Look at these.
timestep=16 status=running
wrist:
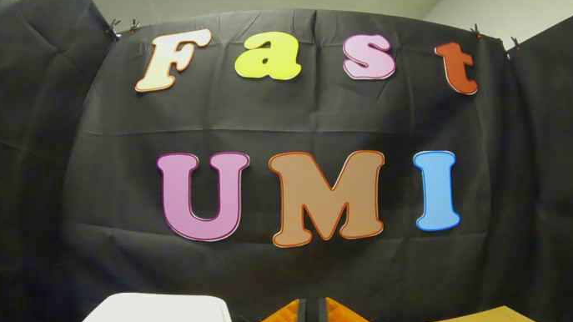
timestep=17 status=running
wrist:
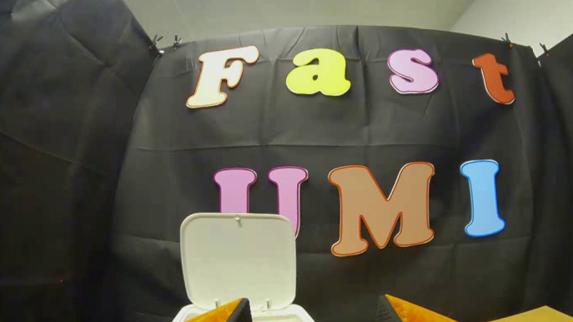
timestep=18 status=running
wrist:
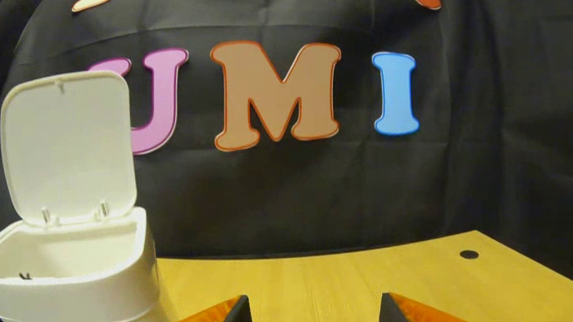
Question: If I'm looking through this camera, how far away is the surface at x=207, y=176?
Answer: about 0.635 m

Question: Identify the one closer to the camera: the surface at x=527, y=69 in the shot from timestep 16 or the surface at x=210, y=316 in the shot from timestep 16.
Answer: the surface at x=210, y=316 in the shot from timestep 16

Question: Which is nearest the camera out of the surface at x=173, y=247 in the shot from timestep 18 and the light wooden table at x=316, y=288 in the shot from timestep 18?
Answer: the light wooden table at x=316, y=288 in the shot from timestep 18

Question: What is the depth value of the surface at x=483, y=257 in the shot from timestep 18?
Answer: about 0.471 m

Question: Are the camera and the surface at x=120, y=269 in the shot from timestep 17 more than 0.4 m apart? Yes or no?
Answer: yes

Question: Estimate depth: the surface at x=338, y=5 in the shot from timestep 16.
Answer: about 2.065 m

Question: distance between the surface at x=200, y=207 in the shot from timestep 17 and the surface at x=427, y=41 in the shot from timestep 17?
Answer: about 1.118 m

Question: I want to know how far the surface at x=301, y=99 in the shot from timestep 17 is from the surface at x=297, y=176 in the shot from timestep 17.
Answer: about 0.304 m

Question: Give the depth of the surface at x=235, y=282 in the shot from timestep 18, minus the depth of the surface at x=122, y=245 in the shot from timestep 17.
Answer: -0.248 m

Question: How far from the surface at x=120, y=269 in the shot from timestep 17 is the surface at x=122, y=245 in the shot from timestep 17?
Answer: about 0.100 m

